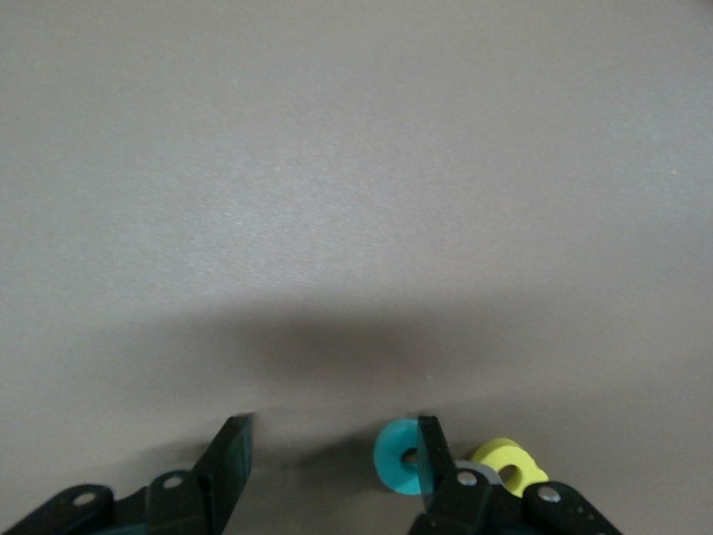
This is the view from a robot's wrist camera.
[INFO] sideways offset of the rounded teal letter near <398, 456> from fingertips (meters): right: 0.024
